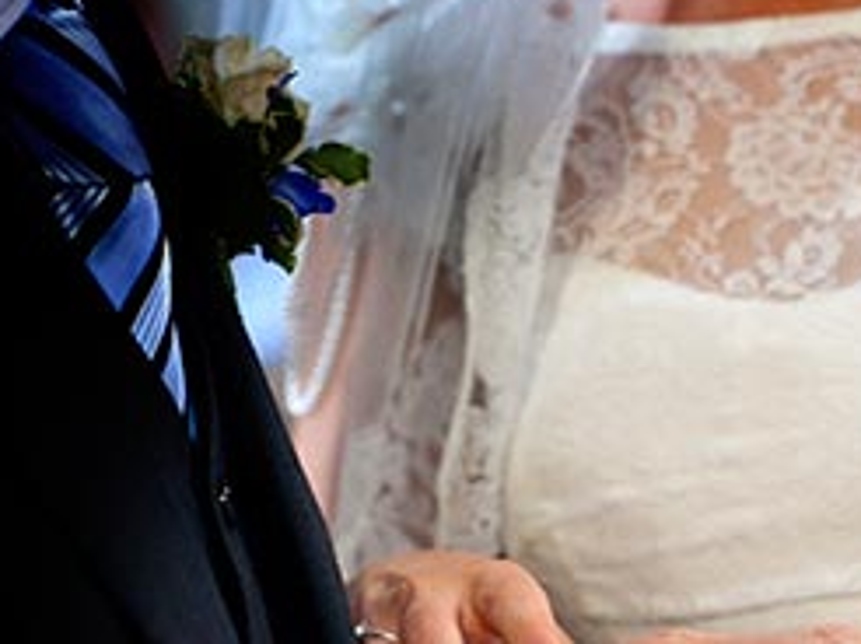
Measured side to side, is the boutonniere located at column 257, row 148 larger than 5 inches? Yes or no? no
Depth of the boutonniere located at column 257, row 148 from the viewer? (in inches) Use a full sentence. The z-distance from the camera to the boutonniere located at column 257, row 148 is 47.2 inches.
